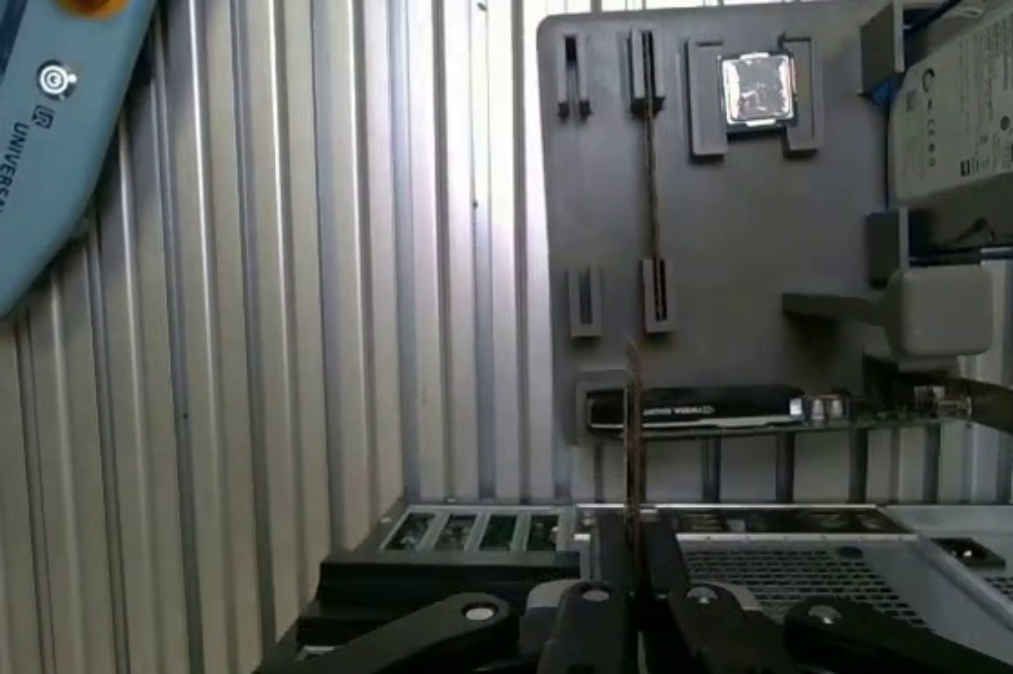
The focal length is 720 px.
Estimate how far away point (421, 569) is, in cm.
24.2
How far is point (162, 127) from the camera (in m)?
0.360
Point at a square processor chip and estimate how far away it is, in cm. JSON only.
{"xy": [758, 87], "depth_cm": 34.4}
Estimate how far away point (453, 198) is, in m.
0.364
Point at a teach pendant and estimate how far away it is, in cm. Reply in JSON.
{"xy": [57, 87], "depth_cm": 32.4}
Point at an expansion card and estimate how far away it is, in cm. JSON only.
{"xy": [852, 417], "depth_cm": 29.6}
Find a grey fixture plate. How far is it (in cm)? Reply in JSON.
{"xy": [725, 252], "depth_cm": 36.2}
